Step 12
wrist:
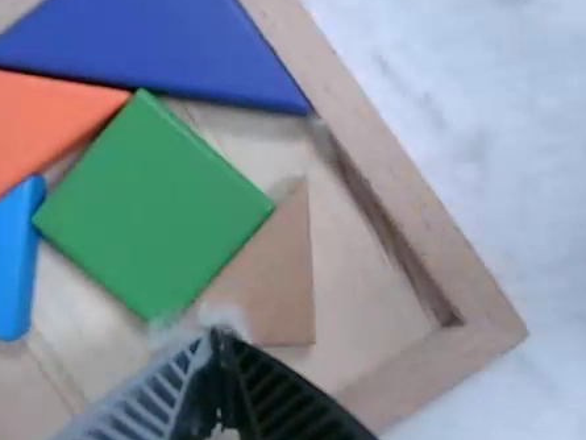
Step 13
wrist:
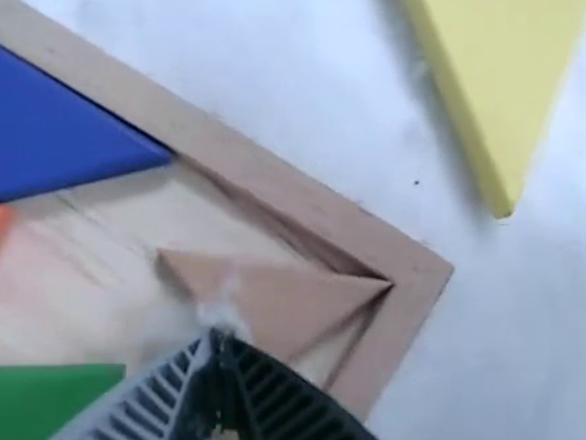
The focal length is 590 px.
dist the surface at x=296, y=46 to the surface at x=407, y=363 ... 76 millimetres
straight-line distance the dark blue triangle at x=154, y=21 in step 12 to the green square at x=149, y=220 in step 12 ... 38 millimetres
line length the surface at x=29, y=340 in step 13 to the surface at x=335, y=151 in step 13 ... 82 millimetres
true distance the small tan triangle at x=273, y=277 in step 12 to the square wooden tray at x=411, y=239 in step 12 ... 29 millimetres
